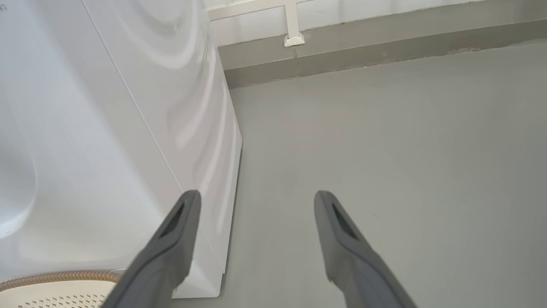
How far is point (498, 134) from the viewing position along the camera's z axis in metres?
0.613

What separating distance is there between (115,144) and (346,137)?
21.69 inches

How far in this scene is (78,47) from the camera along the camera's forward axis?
194mm

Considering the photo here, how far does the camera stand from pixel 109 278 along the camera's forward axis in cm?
35.8

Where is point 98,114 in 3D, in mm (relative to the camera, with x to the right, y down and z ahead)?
(-137, -31, 214)

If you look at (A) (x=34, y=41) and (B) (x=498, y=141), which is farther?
(B) (x=498, y=141)

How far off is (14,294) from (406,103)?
86.4 cm

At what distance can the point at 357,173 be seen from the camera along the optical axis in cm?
60.4

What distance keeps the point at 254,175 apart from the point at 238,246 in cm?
17.8

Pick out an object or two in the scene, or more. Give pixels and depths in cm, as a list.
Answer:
- basket (50, 304): 40.1 cm

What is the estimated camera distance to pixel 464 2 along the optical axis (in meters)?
0.988

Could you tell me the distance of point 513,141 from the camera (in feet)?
1.947

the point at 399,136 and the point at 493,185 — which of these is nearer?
the point at 493,185

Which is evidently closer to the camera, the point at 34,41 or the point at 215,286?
the point at 34,41

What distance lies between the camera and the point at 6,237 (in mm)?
326

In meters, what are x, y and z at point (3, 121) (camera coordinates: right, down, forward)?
(-0.242, -0.029, 0.232)

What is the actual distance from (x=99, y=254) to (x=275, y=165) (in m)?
0.402

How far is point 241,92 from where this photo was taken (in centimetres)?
95.0
